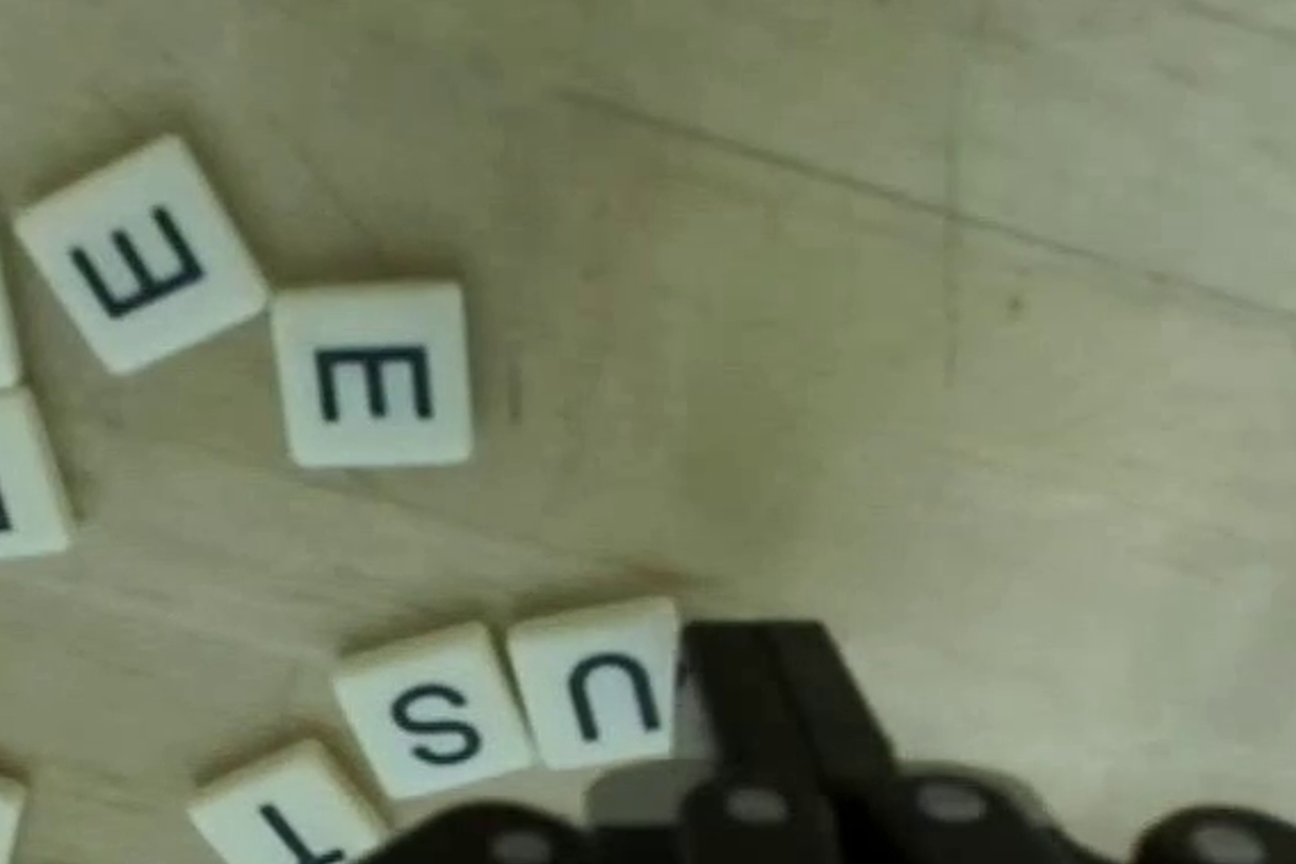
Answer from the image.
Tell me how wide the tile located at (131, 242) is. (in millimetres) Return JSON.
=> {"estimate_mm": 19}
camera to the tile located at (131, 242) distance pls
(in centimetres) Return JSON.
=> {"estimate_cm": 16.0}
